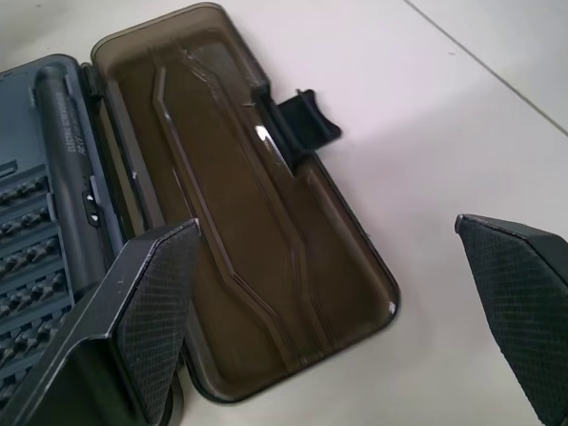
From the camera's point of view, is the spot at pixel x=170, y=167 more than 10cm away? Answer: Yes.
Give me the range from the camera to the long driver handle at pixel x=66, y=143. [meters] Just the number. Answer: 0.183
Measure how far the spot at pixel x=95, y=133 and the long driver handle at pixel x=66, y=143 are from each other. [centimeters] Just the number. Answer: 1.5
